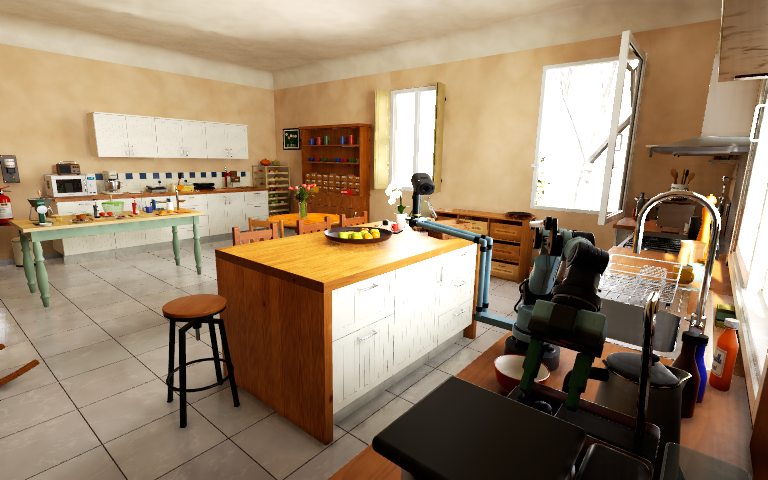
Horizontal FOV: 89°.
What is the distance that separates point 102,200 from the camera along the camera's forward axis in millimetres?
5506

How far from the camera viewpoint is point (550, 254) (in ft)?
2.341

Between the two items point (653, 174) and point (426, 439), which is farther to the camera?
point (653, 174)

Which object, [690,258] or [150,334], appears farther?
[150,334]

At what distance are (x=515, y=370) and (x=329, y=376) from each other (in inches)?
46.73

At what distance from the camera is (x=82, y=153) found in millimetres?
5740

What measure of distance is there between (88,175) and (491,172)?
5619 mm

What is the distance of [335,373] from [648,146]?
12.877 feet

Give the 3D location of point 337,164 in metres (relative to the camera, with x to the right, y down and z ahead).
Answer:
(-0.846, -1.373, 7.133)

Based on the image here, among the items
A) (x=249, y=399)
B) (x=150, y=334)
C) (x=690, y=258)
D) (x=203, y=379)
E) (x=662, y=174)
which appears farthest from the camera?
(x=662, y=174)

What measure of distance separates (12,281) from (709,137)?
694.6cm

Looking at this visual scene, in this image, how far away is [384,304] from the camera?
2.325 meters

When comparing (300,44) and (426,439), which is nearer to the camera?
(426,439)

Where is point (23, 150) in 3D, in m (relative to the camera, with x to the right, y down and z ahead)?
(-4.822, -1.197, 5.246)

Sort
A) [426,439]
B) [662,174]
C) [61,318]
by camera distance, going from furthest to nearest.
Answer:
[662,174]
[61,318]
[426,439]

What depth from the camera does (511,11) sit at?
4.409 metres

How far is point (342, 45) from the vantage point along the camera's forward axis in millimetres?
5855

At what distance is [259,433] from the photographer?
2.153 meters

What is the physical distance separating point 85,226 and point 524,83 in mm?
5174

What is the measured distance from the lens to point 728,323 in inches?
40.16

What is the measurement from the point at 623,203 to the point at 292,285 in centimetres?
388.6

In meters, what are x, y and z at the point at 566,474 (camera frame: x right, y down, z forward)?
(0.148, 0.190, 0.318)

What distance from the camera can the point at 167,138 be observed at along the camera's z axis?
6303mm
